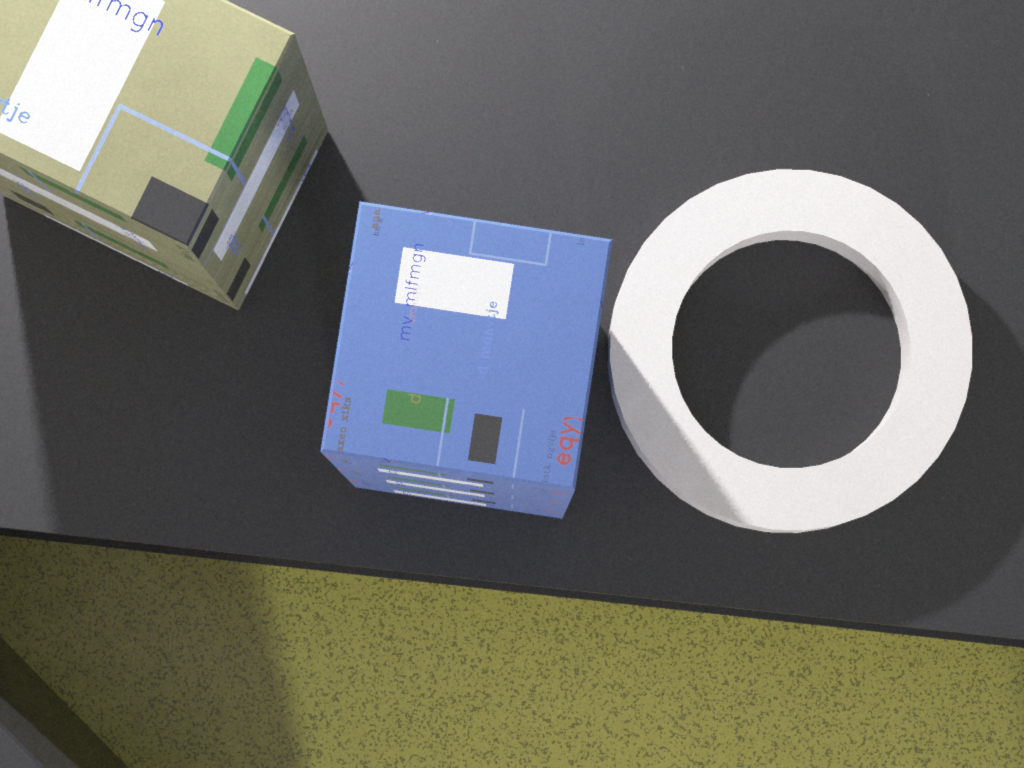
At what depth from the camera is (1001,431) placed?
1.04 metres

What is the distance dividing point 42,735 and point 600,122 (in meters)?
0.28

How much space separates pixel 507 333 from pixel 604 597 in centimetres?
36.9

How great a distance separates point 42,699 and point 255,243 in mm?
239

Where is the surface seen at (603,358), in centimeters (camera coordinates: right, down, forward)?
(3.0, -0.8, 104.2)

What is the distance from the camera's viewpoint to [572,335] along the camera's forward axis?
846 millimetres

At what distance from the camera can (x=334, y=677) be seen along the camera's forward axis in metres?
1.21

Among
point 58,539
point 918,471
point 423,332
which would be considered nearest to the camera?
point 423,332

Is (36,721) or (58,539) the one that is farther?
(58,539)

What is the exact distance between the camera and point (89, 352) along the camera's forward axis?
1.04 meters

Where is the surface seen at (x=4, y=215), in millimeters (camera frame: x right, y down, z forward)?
(-166, -55, 1046)

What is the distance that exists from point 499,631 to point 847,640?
0.432 feet

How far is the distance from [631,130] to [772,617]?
0.776 ft

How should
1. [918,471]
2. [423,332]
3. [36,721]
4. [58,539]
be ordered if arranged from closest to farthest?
[423,332], [918,471], [36,721], [58,539]

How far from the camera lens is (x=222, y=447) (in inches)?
40.93

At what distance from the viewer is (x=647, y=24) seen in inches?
41.38

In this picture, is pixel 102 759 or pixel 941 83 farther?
pixel 102 759

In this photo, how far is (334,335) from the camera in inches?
41.05

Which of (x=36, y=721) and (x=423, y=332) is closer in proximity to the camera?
(x=423, y=332)

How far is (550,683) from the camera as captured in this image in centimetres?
121.0

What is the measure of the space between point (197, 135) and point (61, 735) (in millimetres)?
321

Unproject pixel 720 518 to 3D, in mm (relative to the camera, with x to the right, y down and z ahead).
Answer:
(67, 43, 1030)

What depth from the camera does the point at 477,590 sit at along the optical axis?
1213 millimetres
